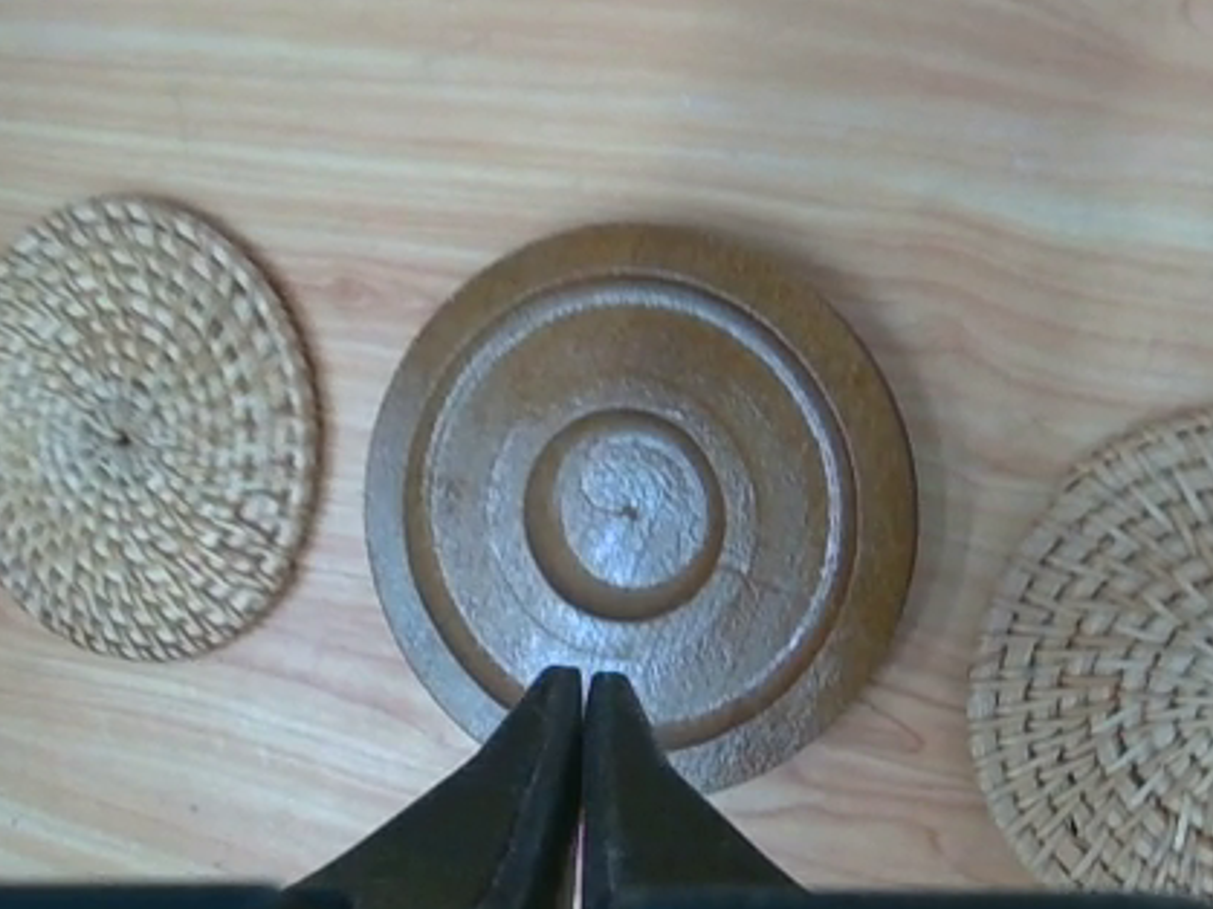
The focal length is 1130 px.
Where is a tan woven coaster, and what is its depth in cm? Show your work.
Position in the image: (134, 421)
Endpoints: (133, 201), (133, 655)
Apparent size = 655 - 201 = 454 px
True size ≈ 10.5 cm
Depth = focal length × true size / apparent size = 1130 × 10.5 / 454 = 26.1 cm
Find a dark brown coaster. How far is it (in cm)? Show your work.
Position in the image: (644, 473)
Endpoints: (377, 433), (909, 560)
Apparent size = √((909 - 377)² + (560 - 433)²) = 547 px
True size ≈ 10.9 cm
Depth = focal length × true size / apparent size = 1130 × 10.9 / 547 = 22.5 cm
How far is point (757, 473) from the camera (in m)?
0.206
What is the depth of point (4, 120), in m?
0.266
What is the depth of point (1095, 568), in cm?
19.4
